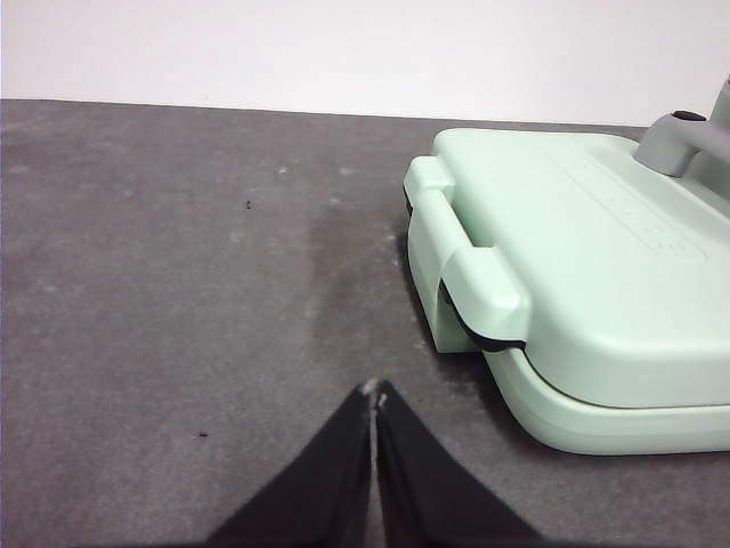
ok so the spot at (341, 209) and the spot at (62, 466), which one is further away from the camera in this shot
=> spot at (341, 209)
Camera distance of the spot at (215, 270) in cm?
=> 35.6
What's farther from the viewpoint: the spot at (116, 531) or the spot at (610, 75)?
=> spot at (610, 75)
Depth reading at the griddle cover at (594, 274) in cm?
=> 22.9
